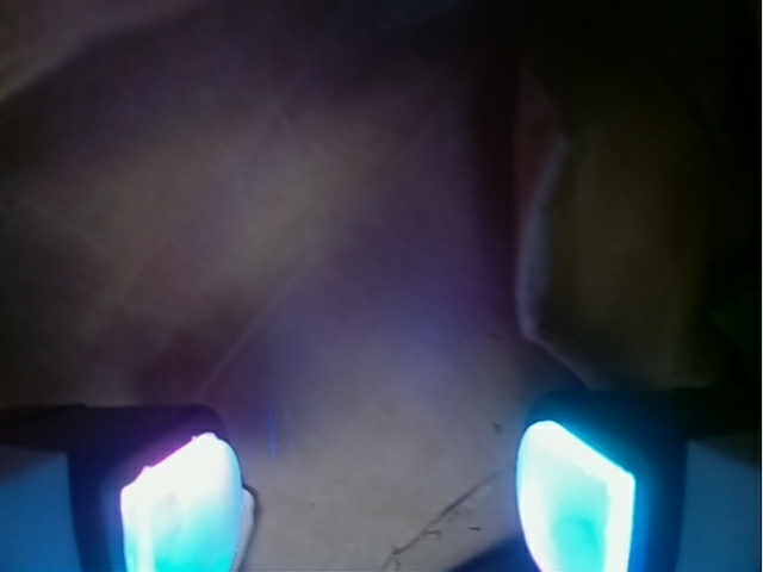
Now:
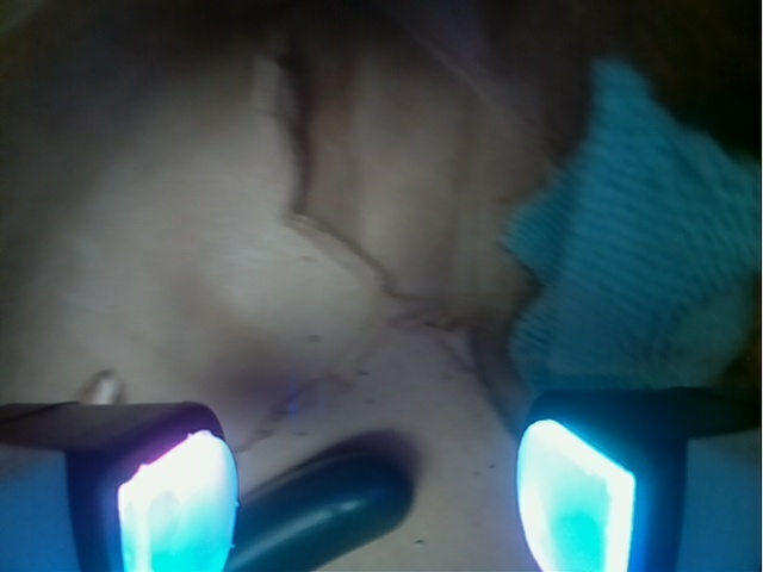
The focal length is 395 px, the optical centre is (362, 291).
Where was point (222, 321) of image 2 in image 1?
[386, 401]
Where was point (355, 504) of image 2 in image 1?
out of view
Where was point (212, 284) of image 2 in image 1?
[376, 358]
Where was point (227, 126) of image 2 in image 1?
[402, 163]
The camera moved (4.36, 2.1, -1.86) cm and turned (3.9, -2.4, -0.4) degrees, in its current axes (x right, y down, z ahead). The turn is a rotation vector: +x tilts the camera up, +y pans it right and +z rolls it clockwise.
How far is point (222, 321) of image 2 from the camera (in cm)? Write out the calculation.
Same point in image 1: (386, 401)
Lens distortion: small
Corrected for the turn = (386, 401) rotated by (-3.9, 2.4, 0.4) degrees = (402, 431)
Disparity in x = 402 − 222 = 180 px
Pixels from centre = 402 − 362 = 40 px
Depth = (focal length × move right − pixels from centre × move ahead) ÷ disparity = (395 × 4.36 − 40 × (-1.86)) ÷ 180 = (1722.2 − (-74.4)) ÷ 180 = 1796.6 ÷ 180 = 10.0 cm
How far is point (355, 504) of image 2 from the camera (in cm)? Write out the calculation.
Same point in image 1: out of view, so can't triangulate
Depth by eye ≈ 8.6 cm
